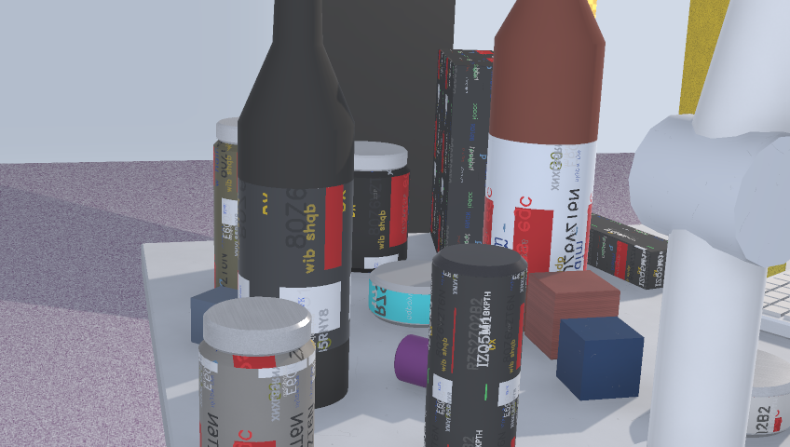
The depth of the block @ (x=565, y=303) is 78.1 cm.
The jar @ (x=256, y=374) is at a depth of 55.6 cm.
distance from the cube @ (x=599, y=358) to the jar @ (x=256, y=374) is roughly 26.7 cm
Comparing the spot at pixel (x=540, y=364) with the spot at pixel (x=433, y=31), the nearer to the camera is the spot at pixel (x=540, y=364).
